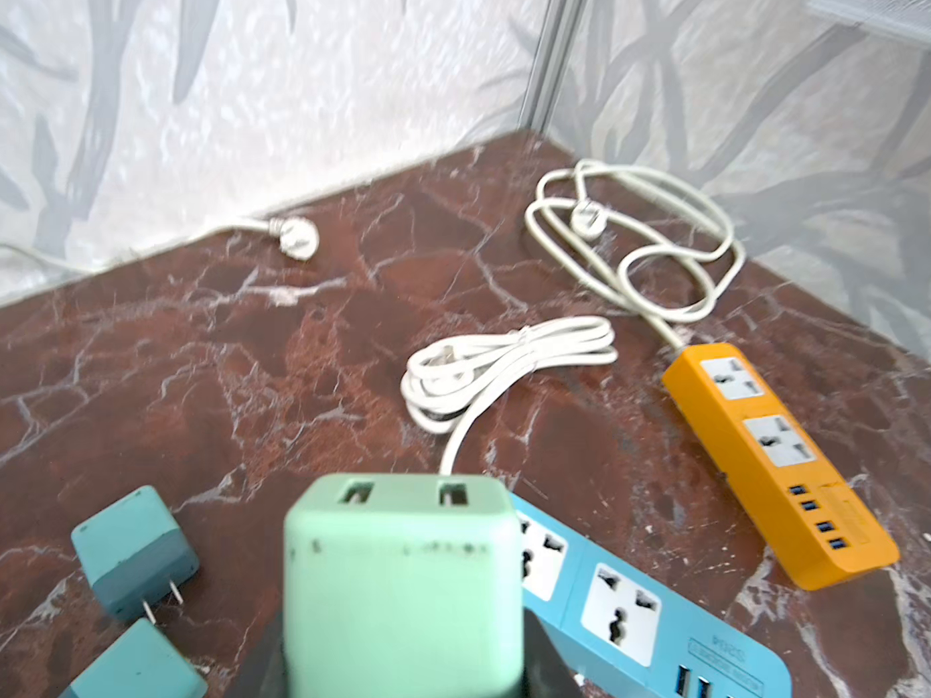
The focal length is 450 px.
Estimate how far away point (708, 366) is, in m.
0.333
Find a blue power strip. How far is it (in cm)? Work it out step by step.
Position in the image: (692, 674)
Endpoints: (611, 695), (674, 592)
Size in the image = √((674 - 611)² + (695 - 592)²) = 121 px
Actual size ≈ 5.6 cm
Distance = focal length · actual size / size in the image = 450 · 5.6 / 121 = 20.8 cm
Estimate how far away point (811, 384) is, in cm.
38.0
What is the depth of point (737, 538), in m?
0.287
